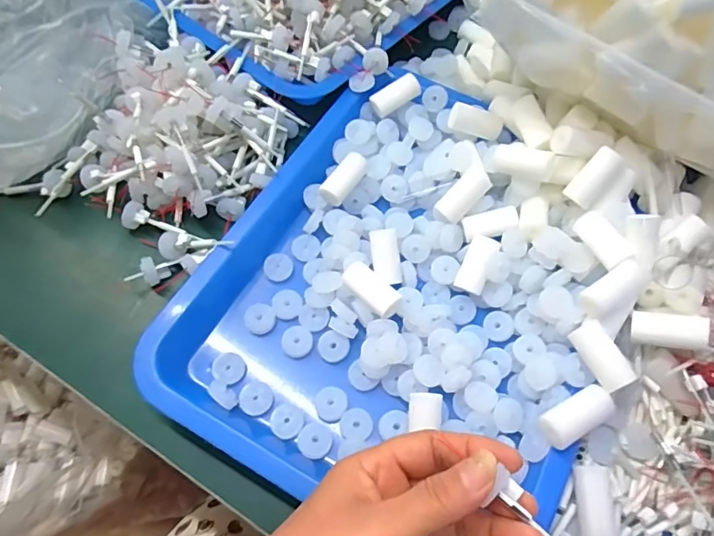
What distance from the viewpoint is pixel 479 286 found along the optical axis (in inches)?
13.45

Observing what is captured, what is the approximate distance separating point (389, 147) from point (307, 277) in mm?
130

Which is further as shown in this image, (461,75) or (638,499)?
(461,75)

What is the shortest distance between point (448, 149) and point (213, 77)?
194 millimetres

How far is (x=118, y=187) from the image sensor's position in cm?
38.4

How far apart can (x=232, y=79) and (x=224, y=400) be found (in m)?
0.250

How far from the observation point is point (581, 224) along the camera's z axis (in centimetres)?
32.4

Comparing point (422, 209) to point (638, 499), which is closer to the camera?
point (638, 499)

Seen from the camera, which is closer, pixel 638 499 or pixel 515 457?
pixel 515 457

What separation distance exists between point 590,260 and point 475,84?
195mm

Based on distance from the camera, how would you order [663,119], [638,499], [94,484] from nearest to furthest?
[638,499]
[663,119]
[94,484]

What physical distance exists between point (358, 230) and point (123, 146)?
194 millimetres

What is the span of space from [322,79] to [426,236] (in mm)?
166

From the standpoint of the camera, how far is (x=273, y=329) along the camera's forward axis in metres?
0.344

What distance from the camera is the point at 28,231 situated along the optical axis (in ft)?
1.296

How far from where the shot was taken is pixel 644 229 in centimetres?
30.6

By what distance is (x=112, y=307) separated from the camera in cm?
36.0

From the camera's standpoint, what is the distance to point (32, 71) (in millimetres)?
404

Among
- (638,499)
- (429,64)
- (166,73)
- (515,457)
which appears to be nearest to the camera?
(515,457)

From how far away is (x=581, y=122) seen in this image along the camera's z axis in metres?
0.338

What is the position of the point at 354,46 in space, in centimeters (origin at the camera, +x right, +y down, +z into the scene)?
(-0.2, -18.5, 40.5)

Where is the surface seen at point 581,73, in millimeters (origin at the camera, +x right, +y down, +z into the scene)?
(150, -130, 319)

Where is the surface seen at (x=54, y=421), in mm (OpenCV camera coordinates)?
(-391, 200, 642)
